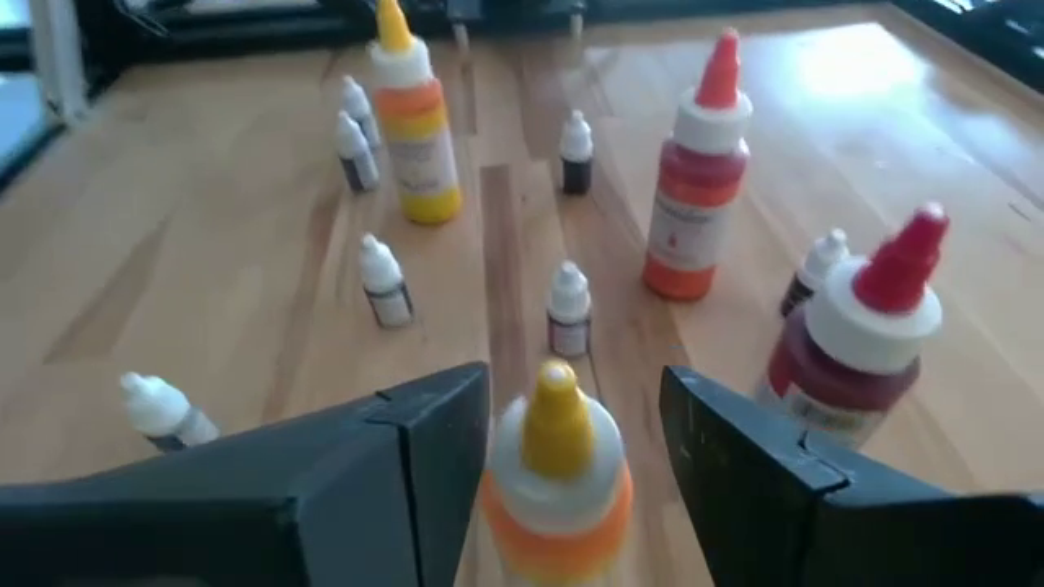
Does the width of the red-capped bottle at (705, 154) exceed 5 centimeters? nope
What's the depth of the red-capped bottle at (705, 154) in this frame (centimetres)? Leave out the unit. 20.3
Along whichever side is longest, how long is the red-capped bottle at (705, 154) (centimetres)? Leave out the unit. 11.5
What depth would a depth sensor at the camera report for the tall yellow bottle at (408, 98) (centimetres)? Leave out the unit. 25.7
